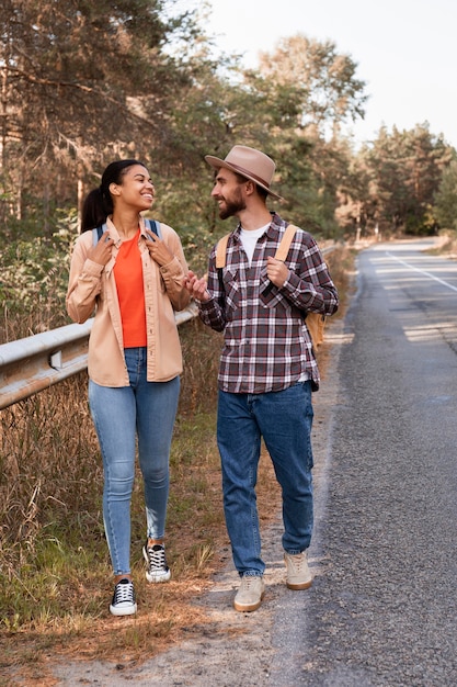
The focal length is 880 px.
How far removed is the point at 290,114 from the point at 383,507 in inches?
1124

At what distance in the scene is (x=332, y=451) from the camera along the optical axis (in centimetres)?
654

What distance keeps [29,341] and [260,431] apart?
1.27 metres

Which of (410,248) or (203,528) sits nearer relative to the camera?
(203,528)

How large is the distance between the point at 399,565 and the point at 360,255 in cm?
5643

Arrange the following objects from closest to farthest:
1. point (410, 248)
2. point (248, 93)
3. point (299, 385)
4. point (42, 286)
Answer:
point (299, 385) → point (42, 286) → point (248, 93) → point (410, 248)

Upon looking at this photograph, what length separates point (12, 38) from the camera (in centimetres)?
1495

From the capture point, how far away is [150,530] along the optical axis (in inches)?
161

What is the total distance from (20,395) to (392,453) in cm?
319

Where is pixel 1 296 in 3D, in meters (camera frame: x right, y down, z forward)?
(-1.98, -0.41, 7.70)

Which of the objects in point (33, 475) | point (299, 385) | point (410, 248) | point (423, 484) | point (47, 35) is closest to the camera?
point (299, 385)

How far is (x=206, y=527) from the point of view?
4793 mm

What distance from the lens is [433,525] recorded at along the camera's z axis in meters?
4.75

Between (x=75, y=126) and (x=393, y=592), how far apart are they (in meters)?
13.5

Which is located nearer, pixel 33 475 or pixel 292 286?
pixel 292 286

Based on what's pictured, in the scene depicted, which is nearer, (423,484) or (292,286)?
(292,286)

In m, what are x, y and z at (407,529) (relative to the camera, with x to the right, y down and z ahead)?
(0.95, 0.99, 4.68)

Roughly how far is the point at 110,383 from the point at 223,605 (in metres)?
1.05

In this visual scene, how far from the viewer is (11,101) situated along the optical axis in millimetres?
16047

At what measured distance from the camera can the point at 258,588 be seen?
374 centimetres

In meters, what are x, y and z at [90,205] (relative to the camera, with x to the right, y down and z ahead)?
(-0.62, -0.62, 3.95)

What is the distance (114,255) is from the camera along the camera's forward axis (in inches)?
149

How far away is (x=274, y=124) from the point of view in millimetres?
31078
